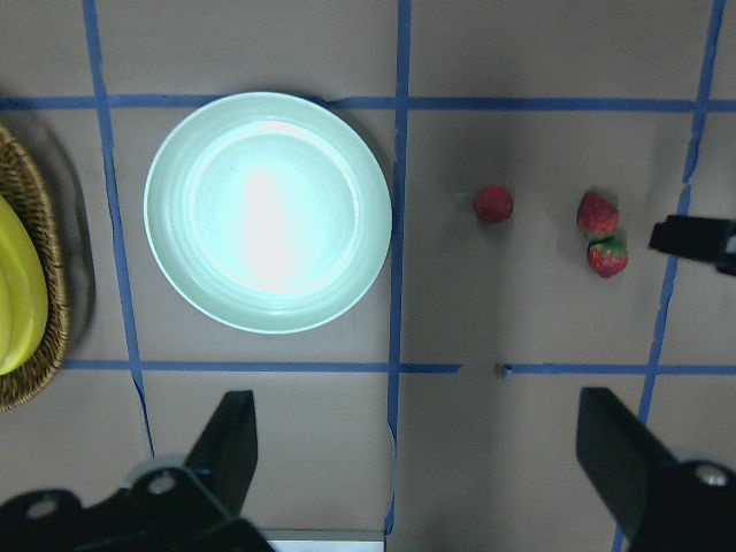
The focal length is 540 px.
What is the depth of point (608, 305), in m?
0.477
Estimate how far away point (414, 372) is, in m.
0.495
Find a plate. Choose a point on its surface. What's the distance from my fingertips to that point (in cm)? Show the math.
Where the fingertips would meet: at (416, 404), depth ≈ 15.9 cm
Plate: at (267, 204), depth ≈ 44.1 cm
Ahead = object depth − fingertip depth = 44.1 − 15.9 = 28.2 cm
Right of the fingertips ≈ -10.2 cm
Down from the fingertips ≈ -9.6 cm
Distance = √(ahead² + right² + down²) = √(28.2² + (-10.2)² + (-9.6)²) = 31.5 cm
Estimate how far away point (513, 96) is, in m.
0.420
